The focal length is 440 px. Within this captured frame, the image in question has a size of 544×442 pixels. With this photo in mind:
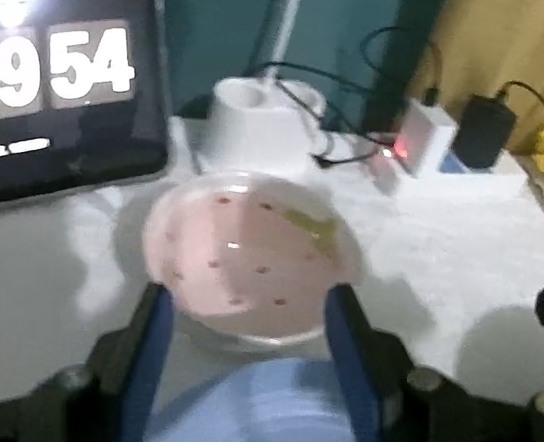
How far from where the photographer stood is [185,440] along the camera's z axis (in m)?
0.173

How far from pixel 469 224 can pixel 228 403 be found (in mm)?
296

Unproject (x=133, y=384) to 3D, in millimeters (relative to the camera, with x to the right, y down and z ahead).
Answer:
(-28, 34, 82)

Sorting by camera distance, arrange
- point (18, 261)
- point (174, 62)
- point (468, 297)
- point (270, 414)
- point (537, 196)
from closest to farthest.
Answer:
point (270, 414)
point (18, 261)
point (468, 297)
point (174, 62)
point (537, 196)

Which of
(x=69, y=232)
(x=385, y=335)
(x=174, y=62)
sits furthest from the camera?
(x=174, y=62)

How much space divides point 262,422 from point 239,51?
0.913 feet

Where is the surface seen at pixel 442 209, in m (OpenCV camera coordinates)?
(0.161, -0.009, 0.389)

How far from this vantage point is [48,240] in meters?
0.263

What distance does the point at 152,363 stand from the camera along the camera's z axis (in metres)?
0.097

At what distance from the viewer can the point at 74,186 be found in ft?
0.932

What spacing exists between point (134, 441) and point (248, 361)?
0.168 meters

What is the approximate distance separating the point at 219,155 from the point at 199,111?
70mm

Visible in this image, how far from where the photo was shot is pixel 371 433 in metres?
0.077

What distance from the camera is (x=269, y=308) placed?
0.878 ft

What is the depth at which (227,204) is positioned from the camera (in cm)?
27.5

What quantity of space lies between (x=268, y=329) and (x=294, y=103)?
175mm

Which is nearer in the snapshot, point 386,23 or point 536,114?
point 386,23

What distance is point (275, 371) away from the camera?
19.3cm

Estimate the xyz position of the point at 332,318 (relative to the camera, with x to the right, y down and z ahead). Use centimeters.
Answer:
(1.6, 2.6, 11.5)

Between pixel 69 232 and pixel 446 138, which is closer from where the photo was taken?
pixel 69 232

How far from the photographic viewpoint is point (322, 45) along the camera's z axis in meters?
0.362

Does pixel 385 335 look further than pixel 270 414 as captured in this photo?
No
